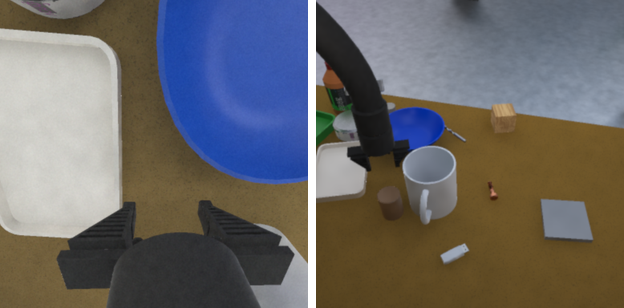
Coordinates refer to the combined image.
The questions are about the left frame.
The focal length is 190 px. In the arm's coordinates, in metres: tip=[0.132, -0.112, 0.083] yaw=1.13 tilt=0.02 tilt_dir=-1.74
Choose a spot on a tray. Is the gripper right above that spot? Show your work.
Tray: pixel (41, 125)
Spot straight below the gripper: (165, 189)
Gap right in the image ≈ -0.088 m
Gap up in the image ≈ 0.056 m
Image right, in the arm's axes = (cos(yaw), sin(yaw)) = (cos(1.13), sin(1.13)) = (0.427, 0.904)
Image up, in the arm's axes = (-sin(yaw), cos(yaw)) = (-0.904, 0.427)
Move = gap right × image right + gap up × image up = -0.088 × (0.427, 0.904) + 0.056 × (-0.904, 0.427) = (-0.088, -0.056) m
Target = tip + move = (0.132, -0.112) + (-0.088, -0.056) = (0.044, -0.168) m
Length of the move = √((-0.088)² + (-0.056)²) = 0.104 m
Lined up (within 0.02 m)? 0.104 ≥ 0.02, so no
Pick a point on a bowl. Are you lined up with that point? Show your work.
Bowl: pixel (263, 70)
Spot straight below the gripper: (165, 189)
Gap right in the image ≈ 0.059 m
Gap up in the image ≈ 0.088 m
Image right, in the arm's axes = (cos(yaw), sin(yaw)) = (cos(1.13), sin(1.13)) = (0.427, 0.904)
Image up, in the arm's axes = (-sin(yaw), cos(yaw)) = (-0.904, 0.427)
Move = gap right × image right + gap up × image up = 0.059 × (0.427, 0.904) + 0.088 × (-0.904, 0.427) = (-0.054, 0.091) m
Target = tip + move = (0.132, -0.112) + (-0.054, 0.091) = (0.078, -0.021) m
Length of the move = √((-0.054)² + 0.091²) = 0.106 m
Lined up (within 0.02 m)? 0.106 ≥ 0.02, so no
